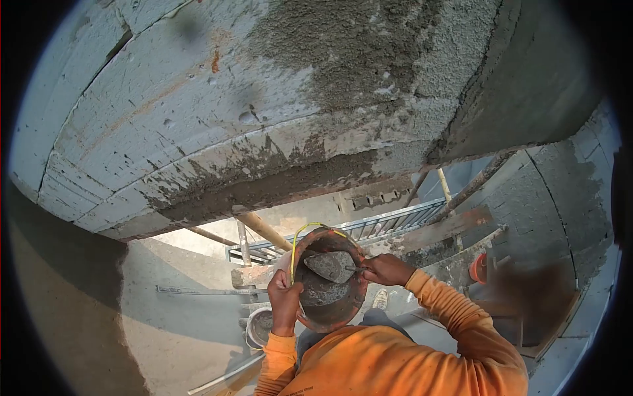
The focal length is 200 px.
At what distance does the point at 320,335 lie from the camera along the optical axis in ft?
1.820

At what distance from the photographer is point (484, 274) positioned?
1.153m

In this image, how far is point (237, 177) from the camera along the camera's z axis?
35.5 cm

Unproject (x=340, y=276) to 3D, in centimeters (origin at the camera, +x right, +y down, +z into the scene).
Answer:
(6.2, 22.5, 56.1)

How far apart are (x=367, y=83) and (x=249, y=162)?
0.724 ft

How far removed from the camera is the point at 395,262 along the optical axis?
18.69 inches

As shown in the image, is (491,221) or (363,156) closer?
(363,156)

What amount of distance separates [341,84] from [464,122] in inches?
10.59

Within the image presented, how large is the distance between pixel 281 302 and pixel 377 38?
0.471 metres

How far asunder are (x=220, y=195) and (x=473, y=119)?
0.548 metres

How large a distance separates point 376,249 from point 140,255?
5.361 ft

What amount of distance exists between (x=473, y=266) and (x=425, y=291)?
1321 millimetres

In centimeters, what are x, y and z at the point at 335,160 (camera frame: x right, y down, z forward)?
(3.1, -7.3, 38.0)

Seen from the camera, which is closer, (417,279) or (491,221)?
(417,279)

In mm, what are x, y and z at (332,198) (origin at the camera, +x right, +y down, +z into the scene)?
(499, -41, 7673)

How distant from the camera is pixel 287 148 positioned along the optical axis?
31.5cm

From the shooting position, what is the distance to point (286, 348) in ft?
1.122

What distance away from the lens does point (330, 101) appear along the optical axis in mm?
244

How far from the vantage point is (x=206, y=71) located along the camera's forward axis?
0.157m

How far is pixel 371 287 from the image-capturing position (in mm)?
1367
